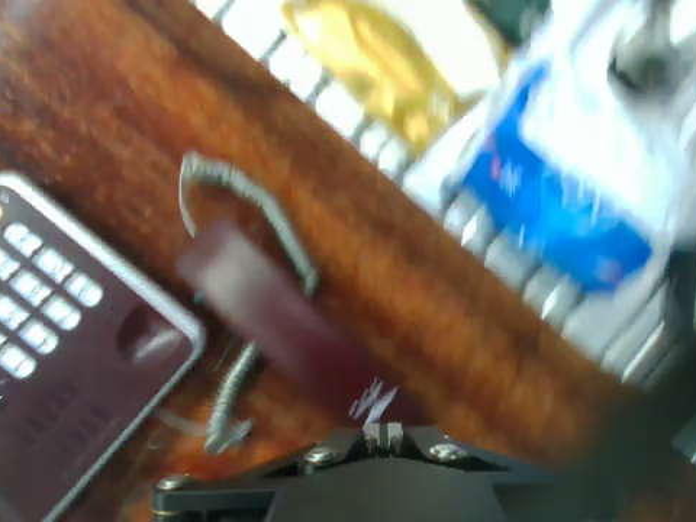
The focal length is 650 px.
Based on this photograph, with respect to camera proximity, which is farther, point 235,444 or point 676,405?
point 676,405

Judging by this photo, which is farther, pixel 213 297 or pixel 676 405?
pixel 676 405

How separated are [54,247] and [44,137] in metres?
0.076

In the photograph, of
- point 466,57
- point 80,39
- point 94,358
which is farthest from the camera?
point 466,57

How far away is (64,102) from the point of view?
1.380ft

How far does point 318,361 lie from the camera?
416 mm

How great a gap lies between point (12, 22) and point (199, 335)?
0.732ft

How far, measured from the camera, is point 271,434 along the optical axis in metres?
0.437

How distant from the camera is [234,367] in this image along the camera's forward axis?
0.433 meters

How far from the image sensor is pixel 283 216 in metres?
0.437

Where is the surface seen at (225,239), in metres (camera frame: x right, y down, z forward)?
(-0.076, -0.013, 0.413)

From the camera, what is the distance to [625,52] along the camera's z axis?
0.456m

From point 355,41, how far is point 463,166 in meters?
0.112

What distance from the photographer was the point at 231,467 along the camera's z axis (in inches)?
17.05

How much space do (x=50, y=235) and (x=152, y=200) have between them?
0.063 meters

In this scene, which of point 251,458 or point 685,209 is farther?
point 685,209

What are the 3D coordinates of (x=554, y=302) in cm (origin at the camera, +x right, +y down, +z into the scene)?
(14.9, 3.0, 46.2)

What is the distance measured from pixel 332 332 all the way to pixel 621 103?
263mm

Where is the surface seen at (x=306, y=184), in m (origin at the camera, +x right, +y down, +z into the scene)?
(-0.027, -0.051, 0.439)

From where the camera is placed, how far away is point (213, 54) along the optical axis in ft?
1.417

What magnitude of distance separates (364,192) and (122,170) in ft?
0.506

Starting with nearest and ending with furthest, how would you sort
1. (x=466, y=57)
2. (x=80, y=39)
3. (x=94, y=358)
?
(x=94, y=358)
(x=80, y=39)
(x=466, y=57)

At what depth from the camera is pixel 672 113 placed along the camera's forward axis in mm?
463
